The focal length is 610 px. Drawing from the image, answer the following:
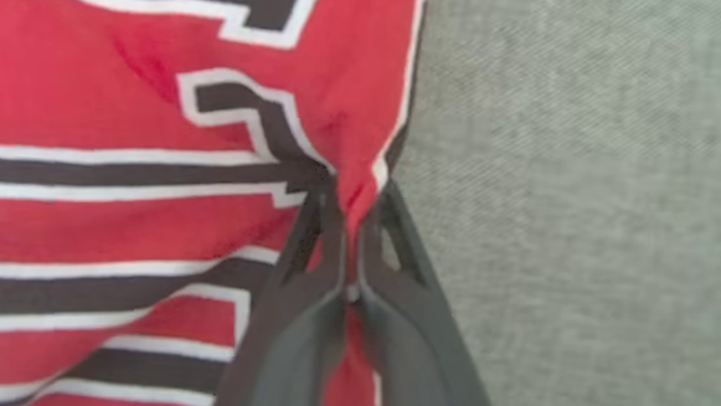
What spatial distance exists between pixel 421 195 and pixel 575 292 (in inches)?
1.39

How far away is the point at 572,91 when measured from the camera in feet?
0.38

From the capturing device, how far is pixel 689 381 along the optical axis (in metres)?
0.12

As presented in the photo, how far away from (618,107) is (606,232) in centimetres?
2.5

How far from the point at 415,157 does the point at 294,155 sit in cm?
2.3

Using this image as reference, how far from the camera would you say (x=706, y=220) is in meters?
0.12

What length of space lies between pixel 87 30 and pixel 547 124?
8.7cm

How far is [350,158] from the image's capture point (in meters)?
0.10

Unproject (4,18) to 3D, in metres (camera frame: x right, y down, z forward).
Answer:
(-0.062, -0.032, 0.103)

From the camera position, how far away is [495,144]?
0.11 metres

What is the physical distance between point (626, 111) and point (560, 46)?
0.73 inches

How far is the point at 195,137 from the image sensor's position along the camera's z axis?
10.7 cm

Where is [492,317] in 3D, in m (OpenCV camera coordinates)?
(0.025, 0.021, 0.113)

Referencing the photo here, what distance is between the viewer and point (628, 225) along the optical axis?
0.383 feet

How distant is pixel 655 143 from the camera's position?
0.12 metres

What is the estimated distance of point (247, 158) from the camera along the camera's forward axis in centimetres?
10.7

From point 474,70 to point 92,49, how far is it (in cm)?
7.0

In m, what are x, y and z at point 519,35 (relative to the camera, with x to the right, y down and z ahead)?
(0.031, -0.033, 0.116)
